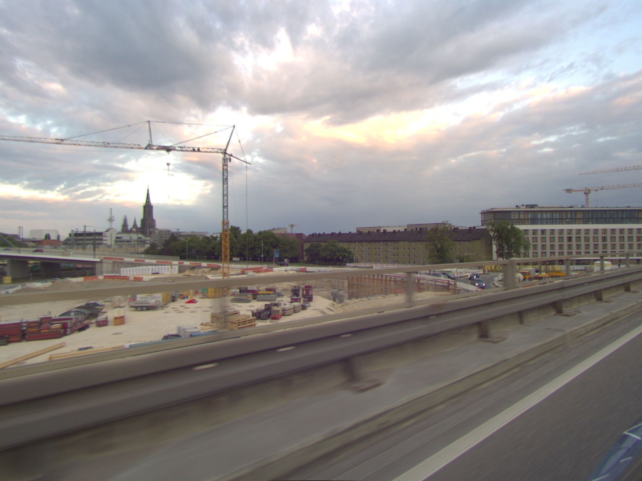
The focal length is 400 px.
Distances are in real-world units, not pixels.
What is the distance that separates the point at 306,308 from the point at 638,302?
4775cm

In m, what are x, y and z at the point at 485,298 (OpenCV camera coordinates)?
(28.13, 9.64, 68.55)

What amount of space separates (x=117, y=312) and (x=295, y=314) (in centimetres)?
2169

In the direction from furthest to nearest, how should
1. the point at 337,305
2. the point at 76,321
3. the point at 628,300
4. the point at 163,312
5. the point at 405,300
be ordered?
the point at 405,300
the point at 337,305
the point at 163,312
the point at 76,321
the point at 628,300

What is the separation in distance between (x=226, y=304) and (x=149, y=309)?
10.5 metres

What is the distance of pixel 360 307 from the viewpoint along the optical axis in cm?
6470

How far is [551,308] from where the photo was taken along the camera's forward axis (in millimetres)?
6984

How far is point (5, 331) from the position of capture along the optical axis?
41.3 metres

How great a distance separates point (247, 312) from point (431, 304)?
31781 mm

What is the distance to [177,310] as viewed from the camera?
178 feet

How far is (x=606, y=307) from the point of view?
762 centimetres

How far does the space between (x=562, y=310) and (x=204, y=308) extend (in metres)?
53.6

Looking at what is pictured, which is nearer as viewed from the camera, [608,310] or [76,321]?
[608,310]

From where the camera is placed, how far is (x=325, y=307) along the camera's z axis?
5654 cm

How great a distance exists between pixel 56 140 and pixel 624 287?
93488 mm

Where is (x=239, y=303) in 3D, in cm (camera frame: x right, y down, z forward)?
(-1224, 908, 5976)

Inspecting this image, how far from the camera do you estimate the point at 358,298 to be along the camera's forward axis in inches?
2995

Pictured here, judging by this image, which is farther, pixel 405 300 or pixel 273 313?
pixel 405 300

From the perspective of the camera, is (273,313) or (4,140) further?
(4,140)

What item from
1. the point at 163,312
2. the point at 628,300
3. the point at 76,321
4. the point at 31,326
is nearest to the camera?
the point at 628,300

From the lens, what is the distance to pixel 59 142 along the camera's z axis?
78.9 m

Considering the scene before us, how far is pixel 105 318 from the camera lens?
152 ft

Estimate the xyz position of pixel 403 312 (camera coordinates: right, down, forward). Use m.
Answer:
(12.47, 10.43, 60.46)
